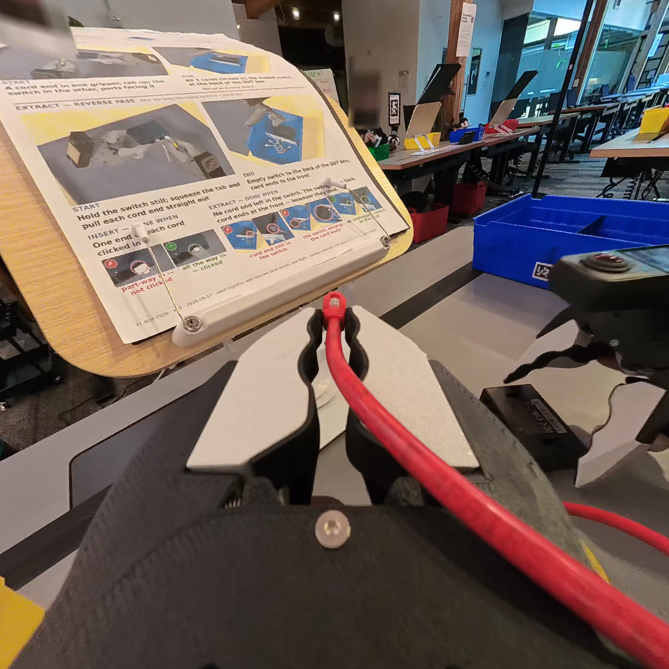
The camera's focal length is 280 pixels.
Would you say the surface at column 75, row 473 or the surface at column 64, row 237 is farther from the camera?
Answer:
the surface at column 75, row 473
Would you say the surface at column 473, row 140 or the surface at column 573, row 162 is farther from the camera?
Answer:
the surface at column 573, row 162
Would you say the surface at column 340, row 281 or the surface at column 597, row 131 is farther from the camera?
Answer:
the surface at column 597, row 131
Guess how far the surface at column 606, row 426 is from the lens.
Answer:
21.7 centimeters
